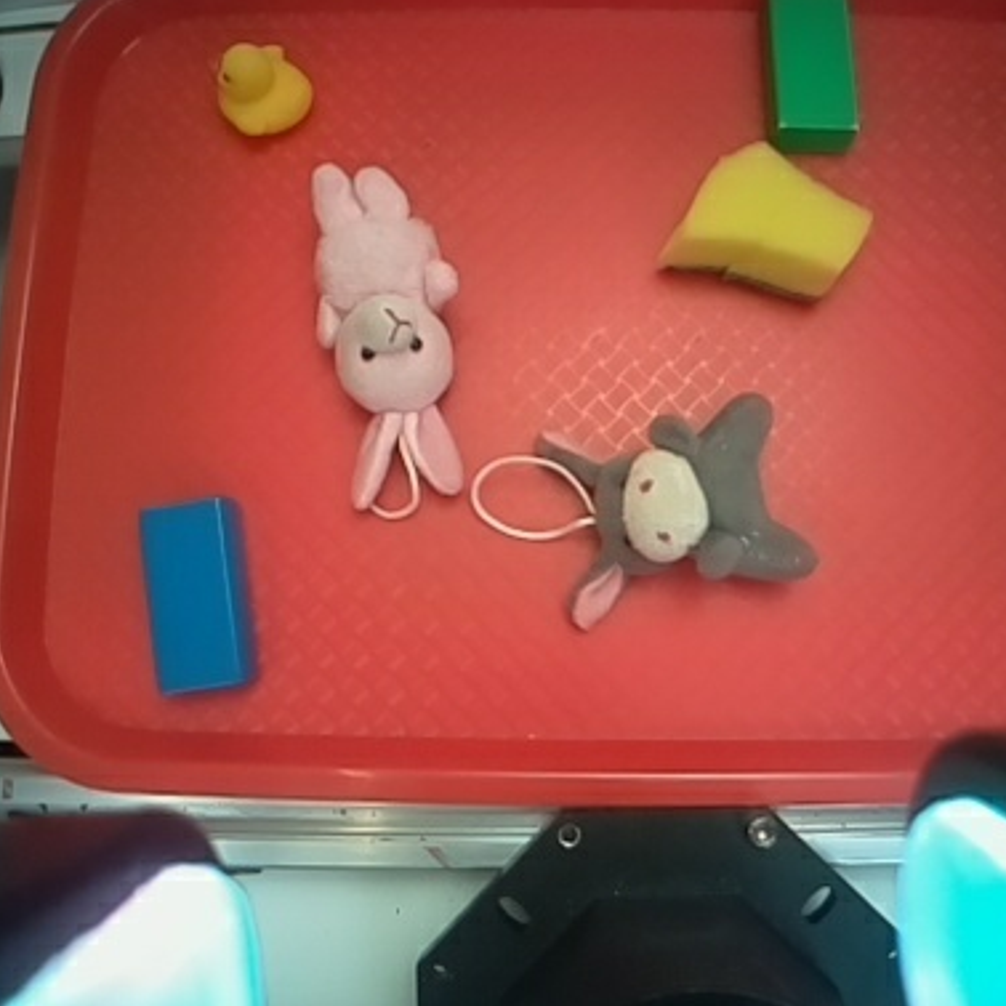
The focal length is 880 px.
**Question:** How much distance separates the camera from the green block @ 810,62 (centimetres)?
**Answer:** The camera is 31.2 centimetres from the green block @ 810,62.

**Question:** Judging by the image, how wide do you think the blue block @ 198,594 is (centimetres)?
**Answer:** Somewhere near 3.4 centimetres.

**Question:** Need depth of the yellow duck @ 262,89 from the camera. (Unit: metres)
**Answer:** 0.309 metres.

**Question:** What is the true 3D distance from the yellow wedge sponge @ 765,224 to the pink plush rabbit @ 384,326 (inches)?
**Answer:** It comes to 5.1 inches.

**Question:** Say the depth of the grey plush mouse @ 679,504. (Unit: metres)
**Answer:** It's roughly 0.264 metres from the lens.

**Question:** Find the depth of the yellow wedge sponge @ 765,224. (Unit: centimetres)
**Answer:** That's 28.9 centimetres.

